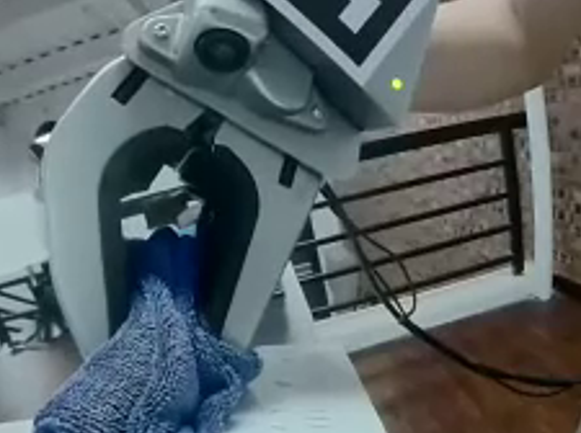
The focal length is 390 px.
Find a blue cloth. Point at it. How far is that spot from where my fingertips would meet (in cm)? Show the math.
Where the fingertips would meet: at (306, 422), depth ≈ 11.0 cm
Blue cloth: at (153, 398), depth ≈ 9.3 cm
Ahead = object depth − fingertip depth = 9.3 − 11.0 = -1.7 cm
Right of the fingertips ≈ -4.0 cm
Down from the fingertips ≈ -1.4 cm
Distance = √(ahead² + right² + down²) = √((-1.7)² + (-4.0)² + (-1.4)²) = 4.6 cm
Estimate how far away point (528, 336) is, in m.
1.606
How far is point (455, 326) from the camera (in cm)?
186.3
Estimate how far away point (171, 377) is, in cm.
10.0
